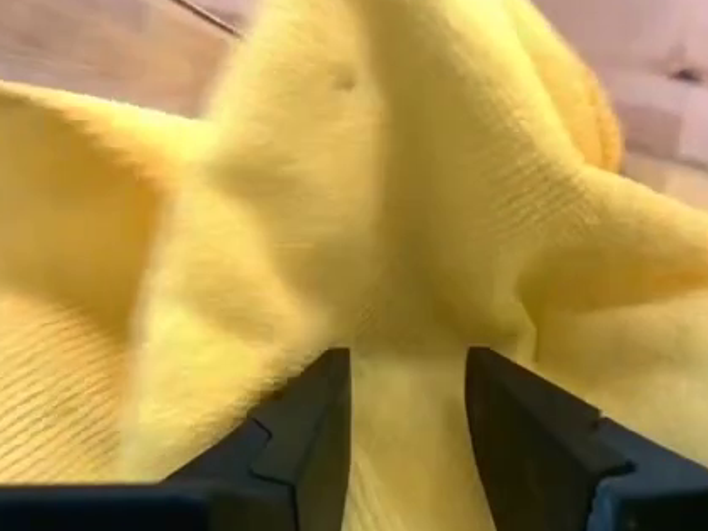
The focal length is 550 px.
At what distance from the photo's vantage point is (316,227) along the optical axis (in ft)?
0.36

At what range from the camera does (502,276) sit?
113 mm

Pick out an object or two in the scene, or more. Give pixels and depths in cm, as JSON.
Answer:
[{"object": "top yellow towel", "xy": [409, 317], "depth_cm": 11.7}]

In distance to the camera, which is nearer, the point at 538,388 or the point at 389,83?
the point at 538,388

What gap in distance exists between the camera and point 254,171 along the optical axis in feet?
0.34

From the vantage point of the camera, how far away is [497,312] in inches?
4.57

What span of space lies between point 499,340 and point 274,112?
0.218 feet

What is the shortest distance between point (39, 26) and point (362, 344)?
0.17 m

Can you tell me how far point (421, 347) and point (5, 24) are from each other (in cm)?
19.1

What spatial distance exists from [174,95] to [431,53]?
12.8 cm

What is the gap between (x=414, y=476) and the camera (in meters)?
0.11

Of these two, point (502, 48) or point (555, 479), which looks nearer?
point (555, 479)

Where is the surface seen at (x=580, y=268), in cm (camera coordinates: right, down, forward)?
(4.8, 0.1, 11.5)

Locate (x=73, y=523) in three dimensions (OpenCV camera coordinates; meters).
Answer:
(-0.018, 0.016, 0.034)

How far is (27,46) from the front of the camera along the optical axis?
19.8cm

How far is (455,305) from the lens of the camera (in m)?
0.12

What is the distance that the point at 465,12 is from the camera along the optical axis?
9.8cm
